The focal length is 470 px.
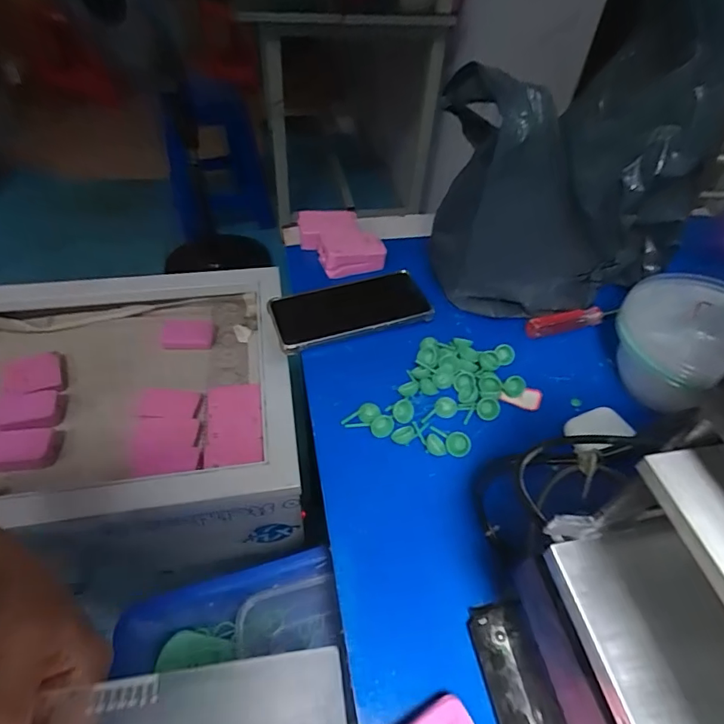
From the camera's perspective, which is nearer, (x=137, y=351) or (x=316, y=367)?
(x=316, y=367)

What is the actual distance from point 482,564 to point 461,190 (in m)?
0.32

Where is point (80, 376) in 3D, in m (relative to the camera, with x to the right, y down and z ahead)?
(-0.408, 0.021, 0.679)

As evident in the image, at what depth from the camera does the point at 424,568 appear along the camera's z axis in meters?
0.33

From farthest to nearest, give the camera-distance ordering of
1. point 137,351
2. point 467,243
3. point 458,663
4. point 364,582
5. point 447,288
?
1. point 137,351
2. point 447,288
3. point 467,243
4. point 364,582
5. point 458,663

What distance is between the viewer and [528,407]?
1.404 ft

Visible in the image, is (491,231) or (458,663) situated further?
(491,231)

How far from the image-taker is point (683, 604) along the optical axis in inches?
6.74

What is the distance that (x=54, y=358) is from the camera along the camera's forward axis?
0.68m

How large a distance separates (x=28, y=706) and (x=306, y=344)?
0.31 metres

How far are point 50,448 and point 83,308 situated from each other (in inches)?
10.00

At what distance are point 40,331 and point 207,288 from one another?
0.843 feet

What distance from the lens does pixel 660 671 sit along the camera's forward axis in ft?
0.51

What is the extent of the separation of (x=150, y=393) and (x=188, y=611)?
33.1cm

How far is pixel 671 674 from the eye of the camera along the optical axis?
155 mm

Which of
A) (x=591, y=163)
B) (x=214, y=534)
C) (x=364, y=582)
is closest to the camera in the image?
(x=364, y=582)

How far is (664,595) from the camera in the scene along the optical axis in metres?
0.17

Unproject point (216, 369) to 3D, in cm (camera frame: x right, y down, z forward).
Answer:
(-21.6, 1.1, 69.5)

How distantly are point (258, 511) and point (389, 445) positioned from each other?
0.786 feet

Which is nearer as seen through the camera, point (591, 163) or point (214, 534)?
point (591, 163)

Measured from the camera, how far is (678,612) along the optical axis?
16.9 centimetres

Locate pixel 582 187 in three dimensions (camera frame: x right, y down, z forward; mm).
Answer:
(184, -146, 391)

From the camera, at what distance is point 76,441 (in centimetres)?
60.6
